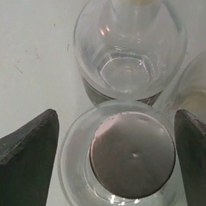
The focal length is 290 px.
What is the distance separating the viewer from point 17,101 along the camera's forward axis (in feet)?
1.162

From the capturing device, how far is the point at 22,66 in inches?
14.35

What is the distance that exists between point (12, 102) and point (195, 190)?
0.284 m

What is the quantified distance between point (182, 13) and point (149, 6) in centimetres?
25.0

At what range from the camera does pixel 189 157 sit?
0.392 feet

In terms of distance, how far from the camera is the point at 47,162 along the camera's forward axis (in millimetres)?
134

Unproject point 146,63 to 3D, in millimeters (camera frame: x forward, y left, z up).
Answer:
(209, -32, 29)

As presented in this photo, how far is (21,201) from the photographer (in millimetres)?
100

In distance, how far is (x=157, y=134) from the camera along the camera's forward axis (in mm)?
109

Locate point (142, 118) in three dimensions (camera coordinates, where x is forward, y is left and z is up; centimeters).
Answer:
(11.0, -1.5, -0.6)

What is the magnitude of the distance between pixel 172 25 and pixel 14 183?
0.155 metres

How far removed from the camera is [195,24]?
14.70 inches

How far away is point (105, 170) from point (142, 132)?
19 mm

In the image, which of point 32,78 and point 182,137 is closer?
point 182,137

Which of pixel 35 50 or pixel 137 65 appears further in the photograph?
pixel 35 50

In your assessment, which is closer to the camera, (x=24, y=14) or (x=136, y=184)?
(x=136, y=184)

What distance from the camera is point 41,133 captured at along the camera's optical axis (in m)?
0.123
